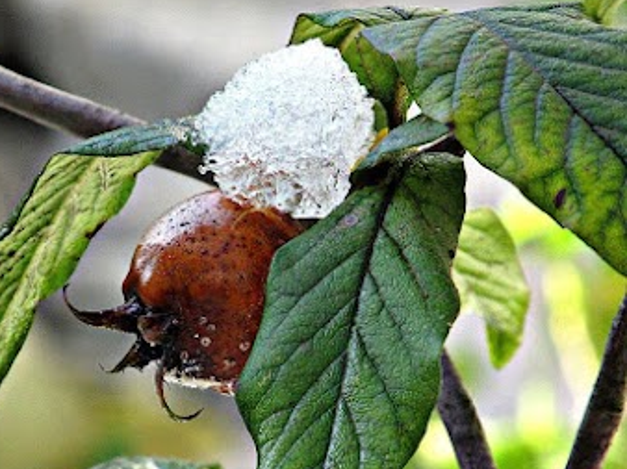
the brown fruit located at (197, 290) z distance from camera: 341 millimeters
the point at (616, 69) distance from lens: 302 millimeters
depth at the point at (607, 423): 355 millimeters
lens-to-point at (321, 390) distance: 309 millimeters
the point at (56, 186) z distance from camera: 344 millimeters
